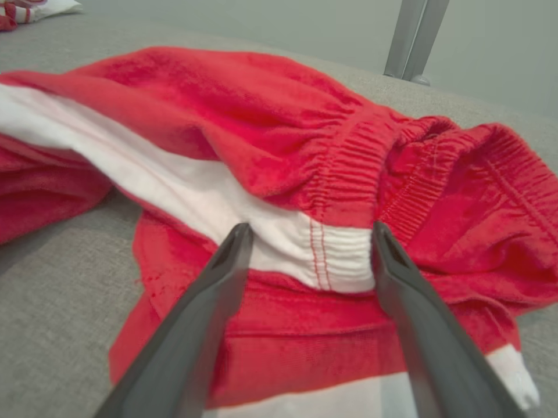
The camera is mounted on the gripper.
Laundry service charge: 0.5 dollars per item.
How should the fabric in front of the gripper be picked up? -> It should be pinched gently at a raised fold and lifted slowly so that it does not snag or slip.
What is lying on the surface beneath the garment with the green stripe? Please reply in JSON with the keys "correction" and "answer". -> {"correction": "The stripe on the garment is white, not green.", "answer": "More folded fabric of the same kind lies beneath it."}
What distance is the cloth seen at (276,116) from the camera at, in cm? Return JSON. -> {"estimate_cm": 11.3}
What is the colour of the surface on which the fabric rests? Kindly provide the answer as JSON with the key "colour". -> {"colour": "grey"}
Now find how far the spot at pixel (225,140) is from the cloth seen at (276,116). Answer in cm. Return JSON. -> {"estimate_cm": 2.3}
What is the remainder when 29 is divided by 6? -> The remainder is 5, since 6 multiplied by 4 is 24.
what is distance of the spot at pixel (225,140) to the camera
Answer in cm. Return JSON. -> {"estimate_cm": 10.8}
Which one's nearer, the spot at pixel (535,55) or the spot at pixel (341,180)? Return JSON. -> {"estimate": "spot at pixel (341,180)"}
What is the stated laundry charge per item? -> 0.5 dollars per item
